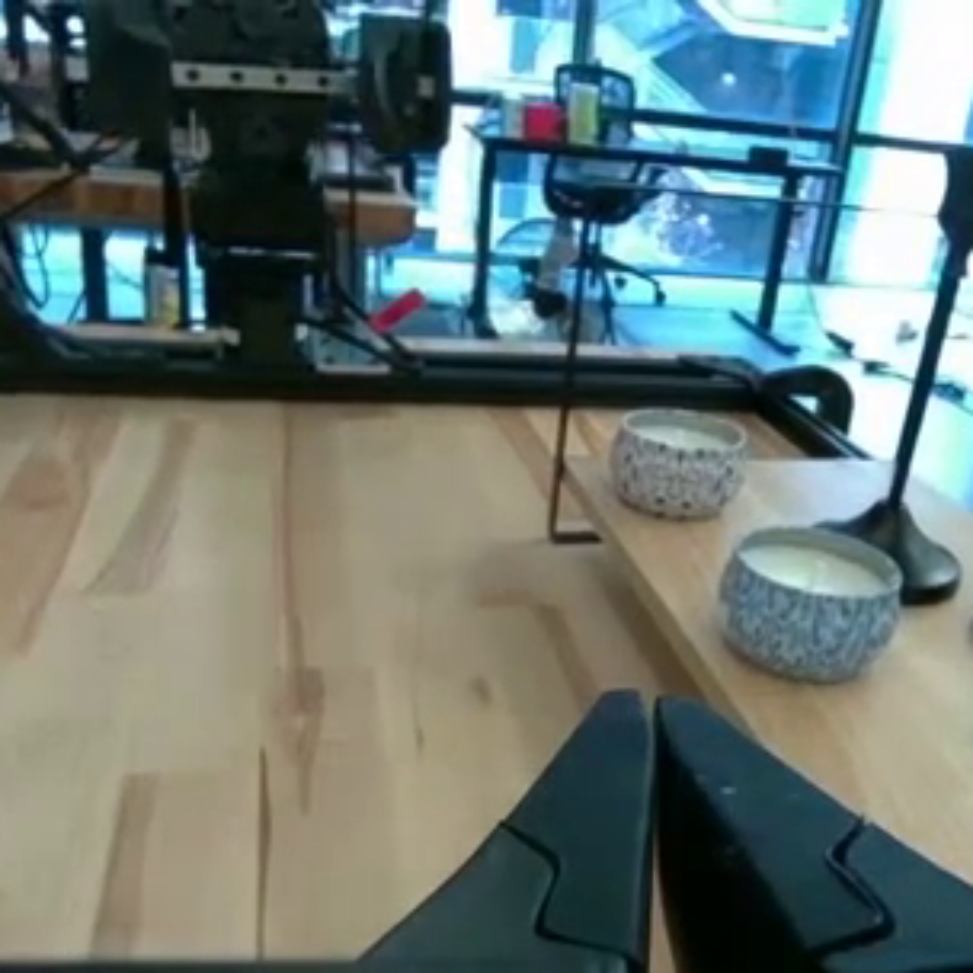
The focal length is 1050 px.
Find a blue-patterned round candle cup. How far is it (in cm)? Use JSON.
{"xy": [811, 587], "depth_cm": 36.6}
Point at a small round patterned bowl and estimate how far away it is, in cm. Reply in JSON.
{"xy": [683, 449], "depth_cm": 46.1}
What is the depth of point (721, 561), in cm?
43.9
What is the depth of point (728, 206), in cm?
401.8
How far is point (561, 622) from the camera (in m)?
0.473
